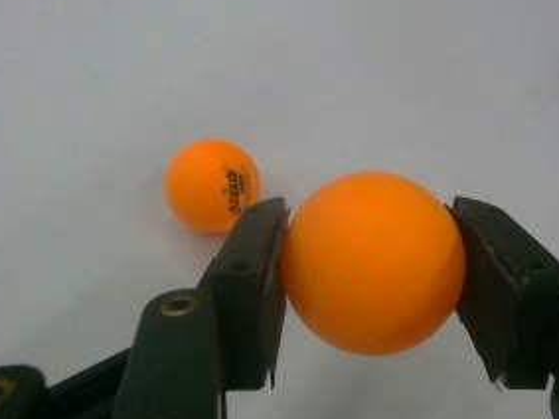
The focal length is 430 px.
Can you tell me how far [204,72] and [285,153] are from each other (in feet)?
0.25

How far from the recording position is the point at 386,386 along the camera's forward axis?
6.53 inches

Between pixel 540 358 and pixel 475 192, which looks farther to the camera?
pixel 475 192

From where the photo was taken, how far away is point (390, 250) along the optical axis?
68mm

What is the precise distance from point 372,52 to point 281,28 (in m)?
0.06

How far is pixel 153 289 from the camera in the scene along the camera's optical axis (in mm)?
186

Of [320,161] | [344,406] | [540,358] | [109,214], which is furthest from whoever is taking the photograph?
[320,161]

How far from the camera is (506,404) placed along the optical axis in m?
0.16

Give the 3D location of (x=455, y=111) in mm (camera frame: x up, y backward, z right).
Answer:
(60, -252, 108)

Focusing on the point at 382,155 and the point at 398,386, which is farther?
the point at 382,155

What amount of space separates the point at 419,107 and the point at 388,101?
0.02m

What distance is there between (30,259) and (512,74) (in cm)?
29.7

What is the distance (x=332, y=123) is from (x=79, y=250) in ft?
0.46

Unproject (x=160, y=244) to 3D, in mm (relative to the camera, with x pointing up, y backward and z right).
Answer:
(-15, -198, -52)

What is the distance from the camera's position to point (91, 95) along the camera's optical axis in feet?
0.81

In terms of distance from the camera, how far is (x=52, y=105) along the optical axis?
240 mm

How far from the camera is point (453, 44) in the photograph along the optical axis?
0.29 m

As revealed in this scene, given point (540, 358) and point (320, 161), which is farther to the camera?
point (320, 161)

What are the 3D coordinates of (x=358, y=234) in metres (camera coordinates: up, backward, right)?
(-0.004, -0.070, 0.013)

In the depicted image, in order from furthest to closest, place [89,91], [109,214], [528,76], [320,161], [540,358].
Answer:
[528,76] > [89,91] > [320,161] > [109,214] > [540,358]

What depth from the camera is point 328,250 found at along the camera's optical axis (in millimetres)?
72

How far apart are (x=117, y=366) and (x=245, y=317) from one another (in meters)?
0.02

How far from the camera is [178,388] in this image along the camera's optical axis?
2.11 inches
